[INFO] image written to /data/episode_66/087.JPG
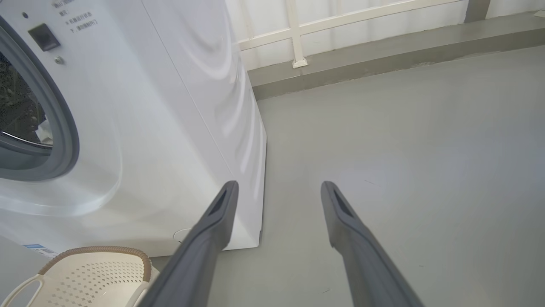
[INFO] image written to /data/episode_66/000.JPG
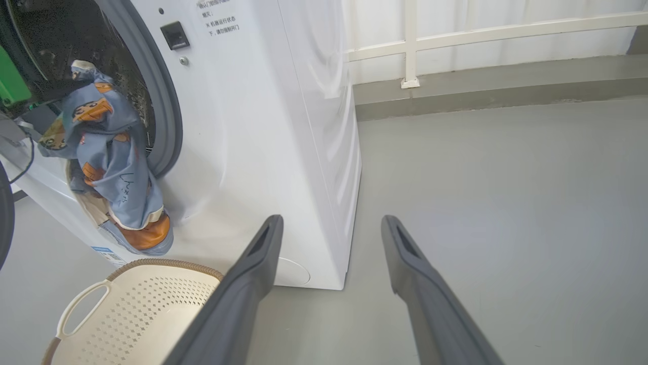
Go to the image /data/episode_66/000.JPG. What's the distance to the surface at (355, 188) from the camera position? Maybe 24.4 inches.
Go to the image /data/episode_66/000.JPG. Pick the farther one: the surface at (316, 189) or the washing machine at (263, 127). The surface at (316, 189) is deeper.
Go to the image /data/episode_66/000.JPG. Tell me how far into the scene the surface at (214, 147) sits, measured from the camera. It's 11.7 inches away.
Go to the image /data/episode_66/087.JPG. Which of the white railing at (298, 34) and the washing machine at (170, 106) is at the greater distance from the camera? The white railing lies farther out.
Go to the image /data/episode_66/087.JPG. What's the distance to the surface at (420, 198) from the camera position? The depth is 17.3 inches.
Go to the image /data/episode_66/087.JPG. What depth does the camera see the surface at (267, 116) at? Depth: 32.8 inches.
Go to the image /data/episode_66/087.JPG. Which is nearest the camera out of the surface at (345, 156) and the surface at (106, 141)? I'd say the surface at (106, 141).
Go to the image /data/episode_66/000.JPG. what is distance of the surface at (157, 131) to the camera 11.9 inches, roughly.
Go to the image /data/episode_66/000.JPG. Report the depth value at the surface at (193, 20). I'd estimate 7.7 inches.
